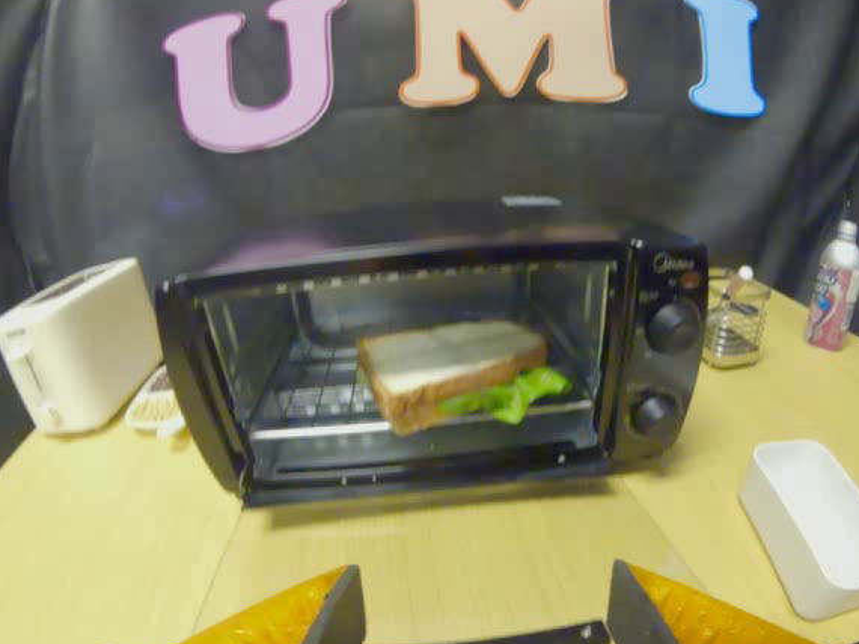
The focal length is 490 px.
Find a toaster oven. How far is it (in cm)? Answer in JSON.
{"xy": [336, 281], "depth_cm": 25.0}
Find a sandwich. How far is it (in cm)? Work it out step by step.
Location: (443, 371)
Edges: (368, 385), (545, 366)
Apparent size = √((545 − 368)² + (385 − 366)²) = 178 px
Actual size ≈ 11.3 cm
Distance = focal length × actual size ÷ apparent size = 490 × 11.3 ÷ 178 = 31.1 cm
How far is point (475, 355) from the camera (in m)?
0.315
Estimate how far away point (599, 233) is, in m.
0.288
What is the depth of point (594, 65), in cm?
60.9
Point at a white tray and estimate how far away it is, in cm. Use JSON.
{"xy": [838, 557], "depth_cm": 24.8}
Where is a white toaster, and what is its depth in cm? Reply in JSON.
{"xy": [76, 334], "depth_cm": 36.6}
